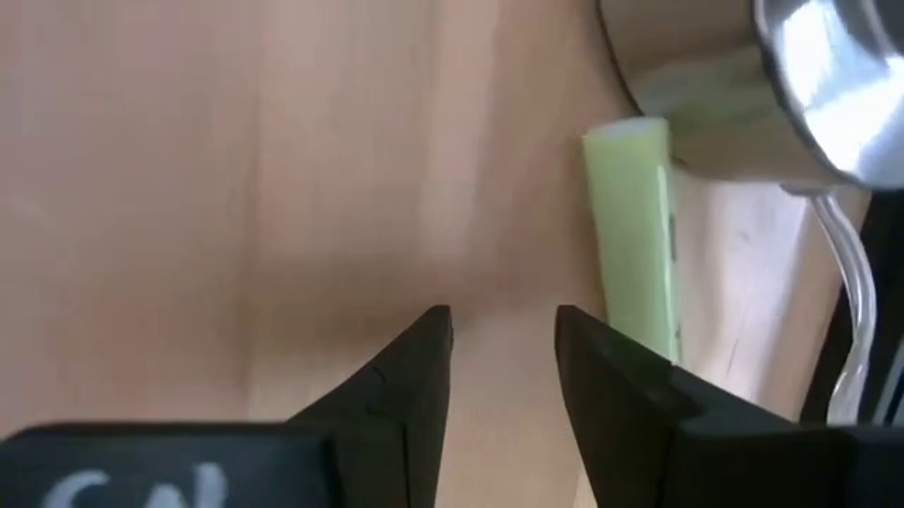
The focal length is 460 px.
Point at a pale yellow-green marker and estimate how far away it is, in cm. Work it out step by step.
Location: (626, 146)
Edges: (598, 244), (674, 239)
Apparent size = sqrt((674 - 598)**2 + (244 - 239)**2) = 76 px
True size ~ 1.6 cm
Depth = focal length * true size / apparent size = 460 * 1.6 / 76 = 9.7 cm
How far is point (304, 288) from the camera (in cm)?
9.7
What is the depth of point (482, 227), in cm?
10.8
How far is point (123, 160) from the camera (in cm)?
8.6
